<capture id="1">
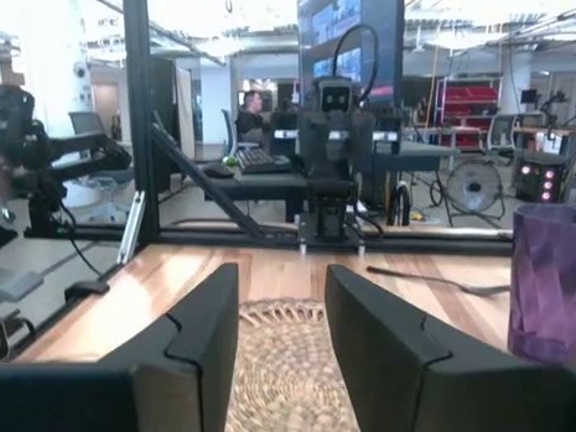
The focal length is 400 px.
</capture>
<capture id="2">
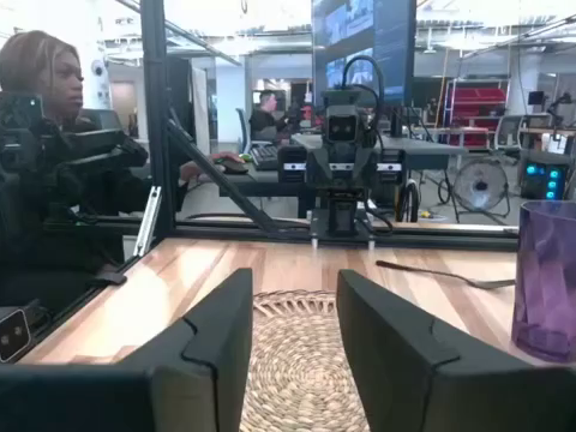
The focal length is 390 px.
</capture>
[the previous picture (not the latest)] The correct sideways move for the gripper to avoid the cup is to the left.
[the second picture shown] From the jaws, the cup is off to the right as seen in the photo.
